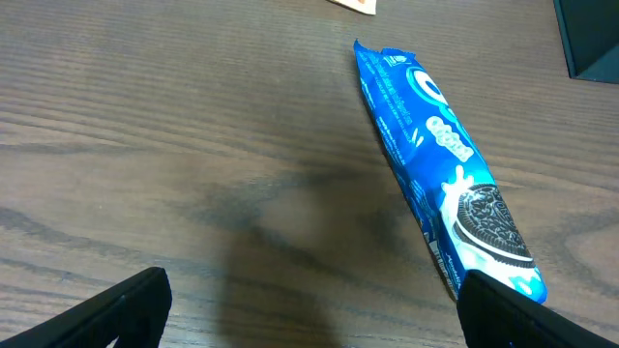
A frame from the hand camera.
Relative to the camera, the spot at <162, 71> sits at a depth of 23.2 cm.
Relative to the camera, the spot at <370, 234> sits at a depth of 19.4 cm.
Relative to the camera, the spot at <142, 246> sits at a depth of 18.7 cm.
Relative to the camera, the spot at <292, 117> sits at a depth of 22.2 cm.
Relative to the camera, the spot at <500, 306> sits at a depth of 7.3 cm.
